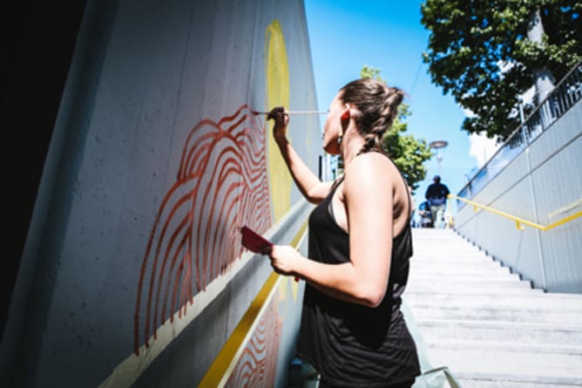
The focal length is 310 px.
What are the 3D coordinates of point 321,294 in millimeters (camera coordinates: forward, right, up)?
(1015, 100, -325)

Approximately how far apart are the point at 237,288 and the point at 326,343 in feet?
1.50

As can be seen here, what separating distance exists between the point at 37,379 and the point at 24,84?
37 cm

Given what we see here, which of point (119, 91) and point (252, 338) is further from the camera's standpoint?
point (252, 338)

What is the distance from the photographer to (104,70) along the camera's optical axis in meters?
0.47

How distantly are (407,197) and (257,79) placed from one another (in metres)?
0.94

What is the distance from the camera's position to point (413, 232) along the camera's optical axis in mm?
8539

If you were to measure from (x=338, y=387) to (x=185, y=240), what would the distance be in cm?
62

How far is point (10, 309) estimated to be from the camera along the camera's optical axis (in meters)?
0.37

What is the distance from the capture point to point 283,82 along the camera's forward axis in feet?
7.61

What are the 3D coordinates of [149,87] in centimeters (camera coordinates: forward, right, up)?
(61, -28, 21)

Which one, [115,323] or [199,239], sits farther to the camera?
[199,239]

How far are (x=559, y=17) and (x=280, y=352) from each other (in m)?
11.0

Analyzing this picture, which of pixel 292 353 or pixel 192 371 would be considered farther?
pixel 292 353

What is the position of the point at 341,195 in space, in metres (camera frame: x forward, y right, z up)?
(0.98, 0.16, -0.01)

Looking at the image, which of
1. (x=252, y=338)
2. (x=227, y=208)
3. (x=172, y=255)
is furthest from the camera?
(x=252, y=338)

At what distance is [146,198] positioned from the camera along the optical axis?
622 mm

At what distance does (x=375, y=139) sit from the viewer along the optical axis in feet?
3.55

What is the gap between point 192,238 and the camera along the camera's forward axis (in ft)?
2.77

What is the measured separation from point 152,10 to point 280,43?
1.69 meters

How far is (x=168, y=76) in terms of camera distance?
0.68m

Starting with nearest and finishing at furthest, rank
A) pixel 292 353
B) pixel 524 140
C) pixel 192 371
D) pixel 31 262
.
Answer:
pixel 31 262 → pixel 192 371 → pixel 292 353 → pixel 524 140

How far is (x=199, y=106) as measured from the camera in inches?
33.5
